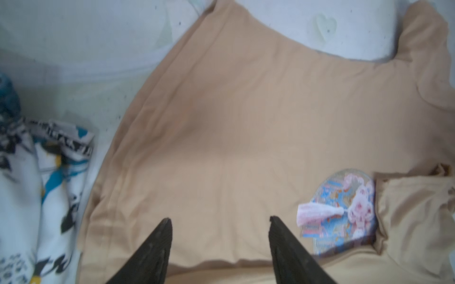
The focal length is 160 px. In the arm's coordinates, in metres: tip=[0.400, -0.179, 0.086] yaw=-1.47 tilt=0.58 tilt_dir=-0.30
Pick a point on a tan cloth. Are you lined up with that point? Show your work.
Tan cloth: at (252, 114)
Where the gripper would land: (202, 195)
Gap right in the image: about 0.054 m
Gap up in the image: about 0.080 m
Image right, in the arm's axes = (cos(yaw), sin(yaw)) = (cos(-1.47), sin(-1.47)) = (0.101, -0.995)
Image up, in the arm's axes = (-sin(yaw), cos(yaw)) = (0.995, 0.101)
Move = gap right * image right + gap up * image up = 0.054 * (0.101, -0.995) + 0.080 * (0.995, 0.101) = (0.085, -0.046) m
Goal = tip + move = (0.400, -0.179) + (0.085, -0.046) = (0.485, -0.225) m
Distance to move = sqrt(0.085^2 + (-0.046)^2) = 0.097 m
Lined up (within 0.02 m)? 0.097 >= 0.02, so no
